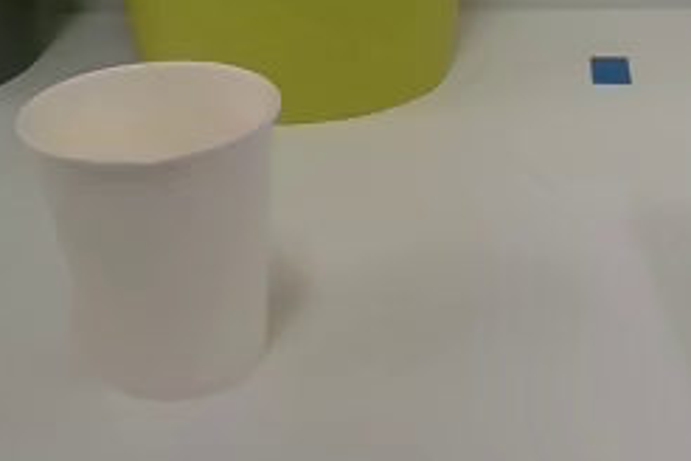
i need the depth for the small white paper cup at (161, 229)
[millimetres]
288 mm
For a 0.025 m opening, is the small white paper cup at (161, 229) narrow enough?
No
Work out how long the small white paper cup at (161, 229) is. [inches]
4 in
